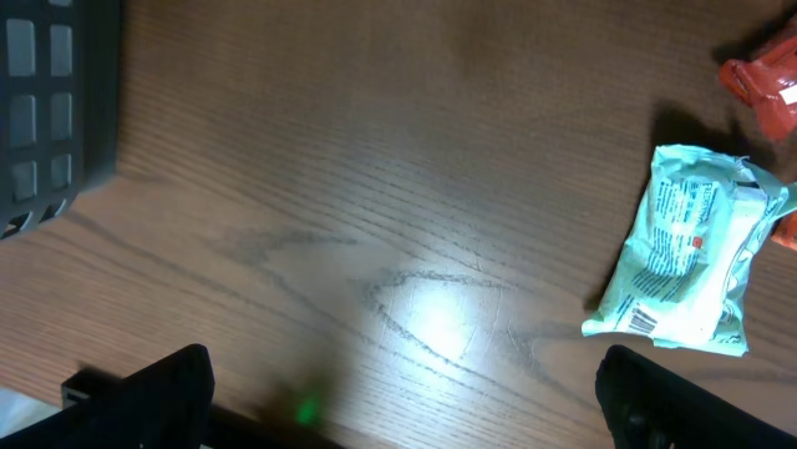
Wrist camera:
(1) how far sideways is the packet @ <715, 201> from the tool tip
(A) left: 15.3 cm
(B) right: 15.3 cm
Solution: (B)
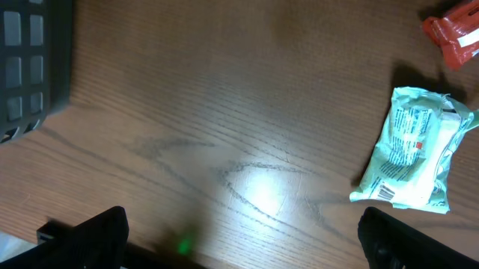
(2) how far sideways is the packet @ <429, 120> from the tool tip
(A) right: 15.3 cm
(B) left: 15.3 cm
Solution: (A)
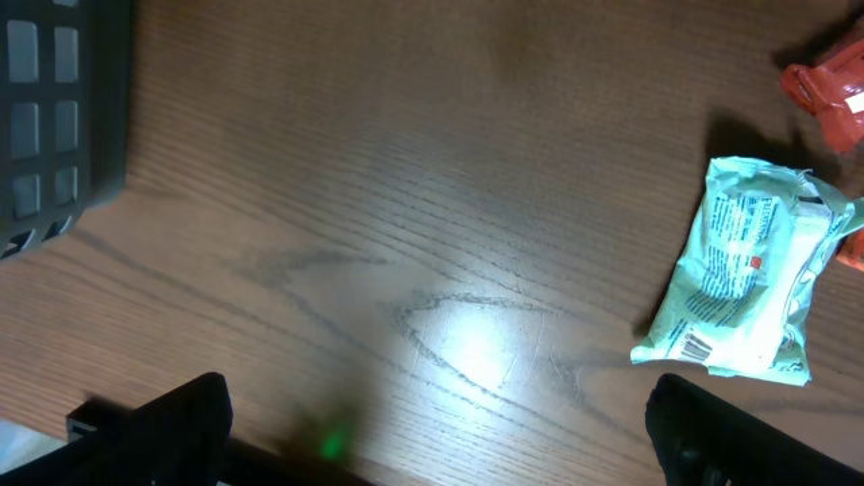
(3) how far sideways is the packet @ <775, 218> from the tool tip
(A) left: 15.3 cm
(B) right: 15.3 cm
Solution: (B)
